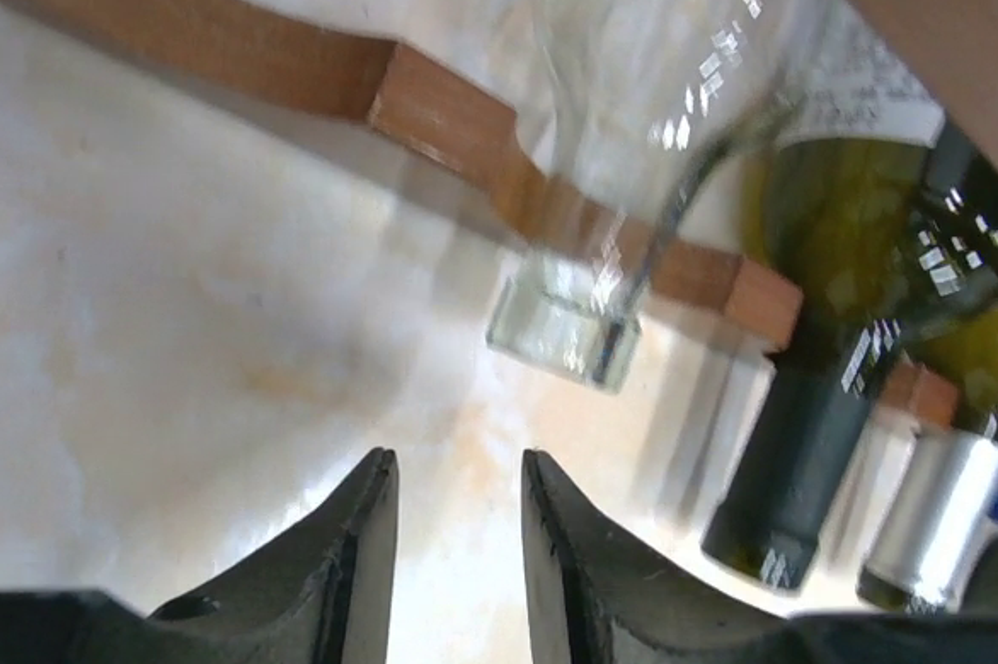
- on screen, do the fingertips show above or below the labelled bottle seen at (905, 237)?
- The fingertips appear below the labelled bottle seen at (905, 237) in the camera image.
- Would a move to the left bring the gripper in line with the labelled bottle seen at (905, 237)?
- No
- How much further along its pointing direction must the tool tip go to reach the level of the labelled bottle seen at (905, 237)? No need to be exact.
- Estimated 0.07 m.
